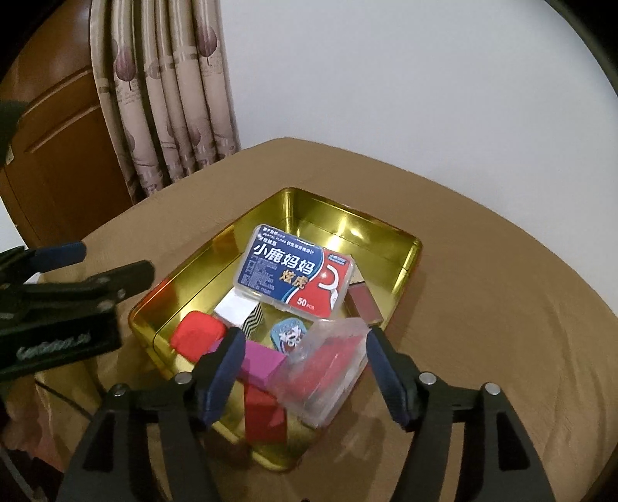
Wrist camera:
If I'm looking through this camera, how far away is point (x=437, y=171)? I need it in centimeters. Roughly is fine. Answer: ~44 centimeters
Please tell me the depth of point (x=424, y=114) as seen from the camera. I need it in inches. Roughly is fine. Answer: ~15 inches
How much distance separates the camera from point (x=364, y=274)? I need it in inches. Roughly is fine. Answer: ~10 inches
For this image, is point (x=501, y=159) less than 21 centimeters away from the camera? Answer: No
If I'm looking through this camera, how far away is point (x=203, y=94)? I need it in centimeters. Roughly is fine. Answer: ~64 centimeters
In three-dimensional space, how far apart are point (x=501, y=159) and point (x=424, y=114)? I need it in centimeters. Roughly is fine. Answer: ~18 centimeters
